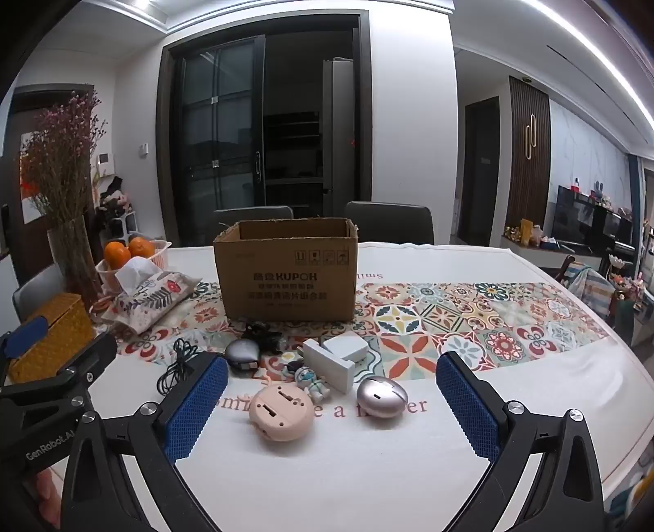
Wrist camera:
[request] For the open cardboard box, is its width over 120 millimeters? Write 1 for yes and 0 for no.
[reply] 1
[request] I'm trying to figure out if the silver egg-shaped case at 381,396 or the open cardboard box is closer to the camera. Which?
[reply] the silver egg-shaped case
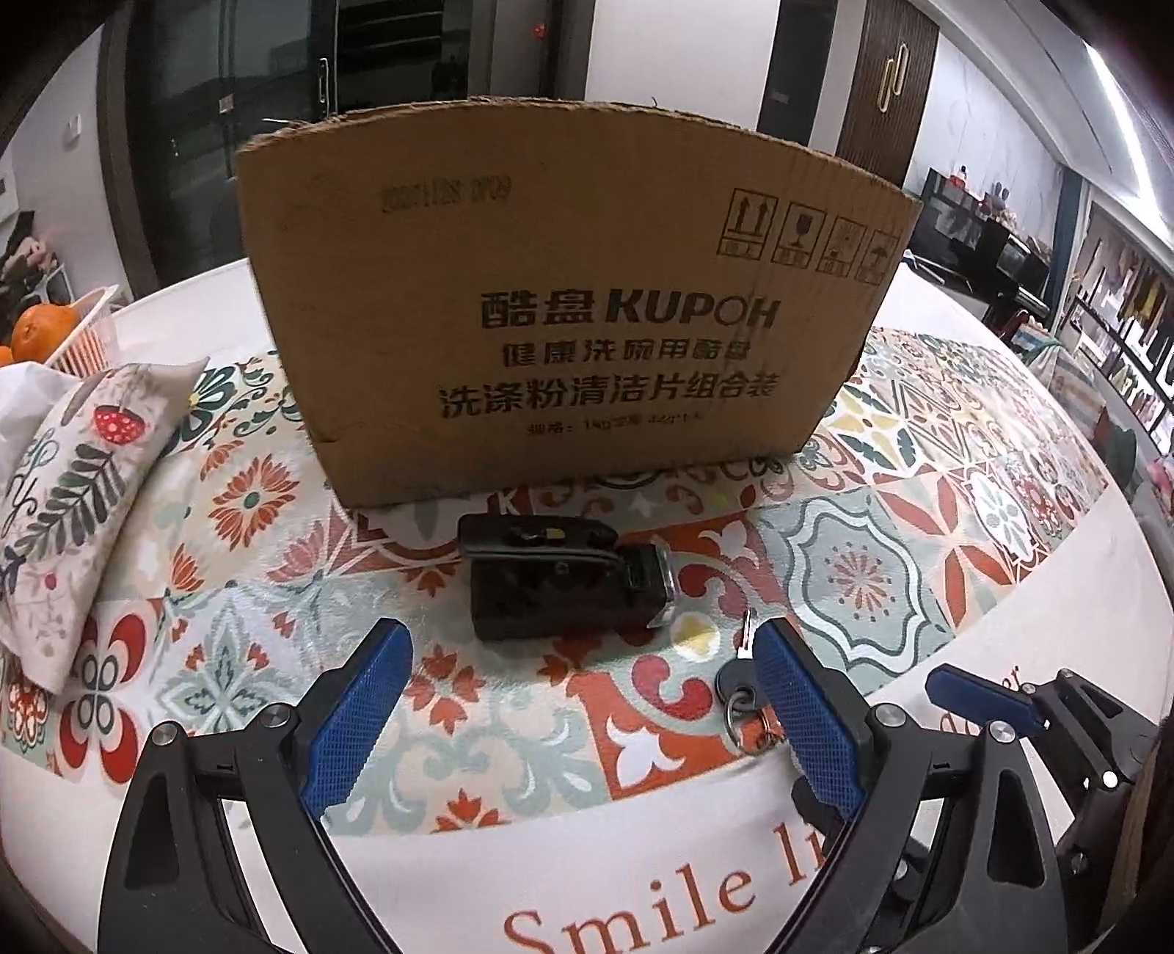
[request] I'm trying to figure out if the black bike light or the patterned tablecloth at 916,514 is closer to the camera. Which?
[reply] the black bike light
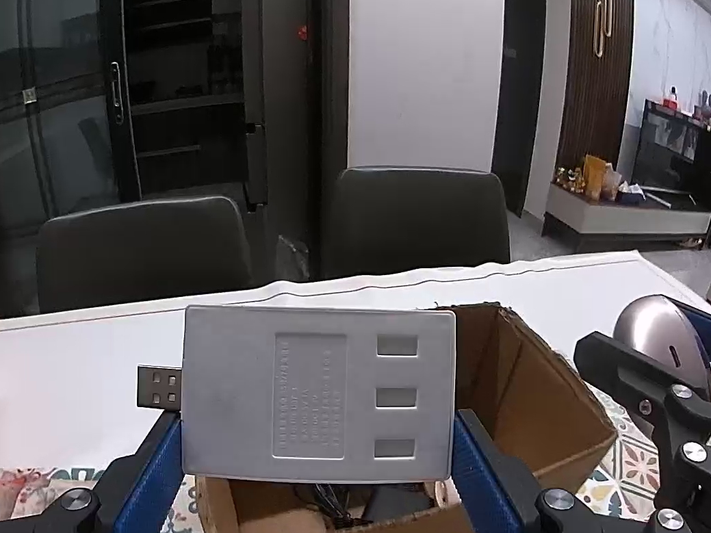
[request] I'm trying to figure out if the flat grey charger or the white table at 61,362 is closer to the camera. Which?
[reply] the flat grey charger
